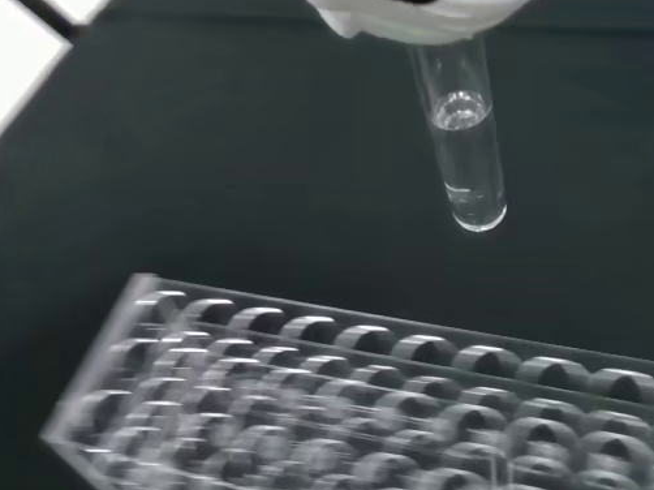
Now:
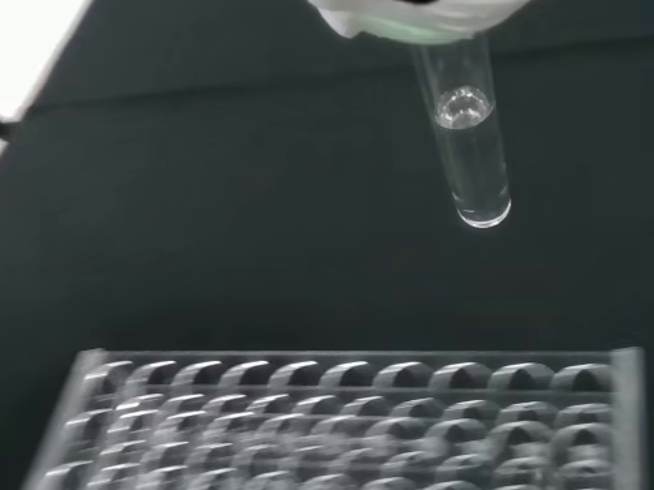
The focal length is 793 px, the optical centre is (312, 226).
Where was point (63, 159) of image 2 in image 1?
[130, 70]
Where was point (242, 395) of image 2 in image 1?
[299, 350]
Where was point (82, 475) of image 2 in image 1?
[119, 405]
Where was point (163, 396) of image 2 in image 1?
[208, 336]
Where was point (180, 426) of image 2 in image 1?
[228, 371]
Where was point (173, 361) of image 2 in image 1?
[228, 300]
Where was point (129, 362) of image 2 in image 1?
[182, 294]
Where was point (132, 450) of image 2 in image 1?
[170, 387]
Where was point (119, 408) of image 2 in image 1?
[164, 341]
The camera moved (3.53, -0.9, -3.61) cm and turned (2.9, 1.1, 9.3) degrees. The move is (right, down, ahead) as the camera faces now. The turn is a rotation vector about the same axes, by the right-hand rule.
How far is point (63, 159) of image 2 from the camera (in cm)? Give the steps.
Same point in image 1: (130, 70)
Lens distortion: small
With the camera's turn undone = (130, 70) rotated by (-2.9, -1.1, -9.3) degrees = (96, 143)
Shift in x = 96 - 63 = 33 px
Pixels from centre = 96 - 312 = -216 px
Depth = (focal length * move right - pixels from centre * move ahead) / shift = (793 * 3.53 - (-216) * (-3.61)) / 33 = (2799.29 - 779.76) / 33 = 2019.53 / 33 = 61.2 cm
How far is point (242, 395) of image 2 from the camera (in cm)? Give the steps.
Same point in image 1: (299, 350)
Lens distortion: small
With the camera's turn undone = (299, 350) rotated by (-2.9, -1.1, -9.3) degrees = (307, 393)
Shift in x = 307 - 242 = 65 px
Pixels from centre = 307 - 312 = -5 px
Depth = (focal length * move right - pixels from centre * move ahead) / shift = (793 * 3.53 - (-5) * (-3.61)) / 65 = (2799.29 - 18.05) / 65 = 2781.24 / 65 = 42.8 cm
